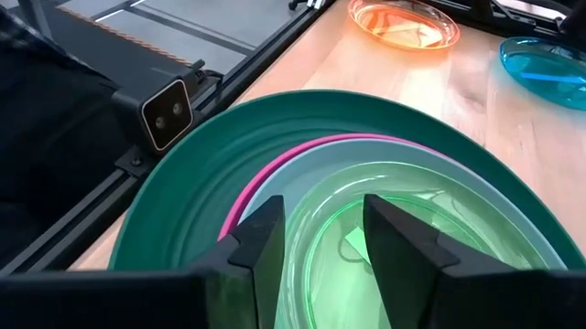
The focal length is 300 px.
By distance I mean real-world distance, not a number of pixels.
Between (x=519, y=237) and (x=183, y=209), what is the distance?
0.195 metres

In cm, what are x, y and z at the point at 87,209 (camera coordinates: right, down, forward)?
(-13.5, 2.9, 19.1)

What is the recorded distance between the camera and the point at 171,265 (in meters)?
0.155

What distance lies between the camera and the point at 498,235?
0.172 m

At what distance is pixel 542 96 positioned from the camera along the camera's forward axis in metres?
0.354

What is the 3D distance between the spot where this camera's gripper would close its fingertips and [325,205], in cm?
6.1

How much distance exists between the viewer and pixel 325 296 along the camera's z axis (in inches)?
6.22

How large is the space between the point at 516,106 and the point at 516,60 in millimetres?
90

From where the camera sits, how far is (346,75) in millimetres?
338

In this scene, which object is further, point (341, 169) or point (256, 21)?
point (256, 21)

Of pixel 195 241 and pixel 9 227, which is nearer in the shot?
pixel 195 241

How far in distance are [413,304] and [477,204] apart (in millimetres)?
134

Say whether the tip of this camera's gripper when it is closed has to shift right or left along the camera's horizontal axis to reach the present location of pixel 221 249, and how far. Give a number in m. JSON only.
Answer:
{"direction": "left", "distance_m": 0.027}

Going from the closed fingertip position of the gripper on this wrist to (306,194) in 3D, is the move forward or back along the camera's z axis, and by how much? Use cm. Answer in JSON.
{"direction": "forward", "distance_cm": 6.1}

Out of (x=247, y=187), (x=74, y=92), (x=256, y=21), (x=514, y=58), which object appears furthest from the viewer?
(x=256, y=21)

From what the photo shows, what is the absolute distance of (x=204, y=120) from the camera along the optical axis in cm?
25.1

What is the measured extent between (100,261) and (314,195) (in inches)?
5.30

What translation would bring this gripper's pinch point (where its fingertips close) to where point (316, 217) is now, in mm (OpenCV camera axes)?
(1, 10, 57)

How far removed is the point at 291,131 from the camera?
22.0 cm

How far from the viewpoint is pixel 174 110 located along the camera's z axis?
0.208 meters

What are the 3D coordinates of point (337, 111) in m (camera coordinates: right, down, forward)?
(0.033, -0.043, 0.231)

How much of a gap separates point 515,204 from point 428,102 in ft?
0.530

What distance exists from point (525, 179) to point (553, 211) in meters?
0.034

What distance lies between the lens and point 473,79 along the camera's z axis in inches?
14.31

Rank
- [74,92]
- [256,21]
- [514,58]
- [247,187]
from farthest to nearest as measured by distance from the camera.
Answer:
[256,21]
[74,92]
[514,58]
[247,187]

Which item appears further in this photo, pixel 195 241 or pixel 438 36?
pixel 438 36

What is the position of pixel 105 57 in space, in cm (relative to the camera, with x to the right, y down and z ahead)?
(-105.8, -60.8, 164.5)
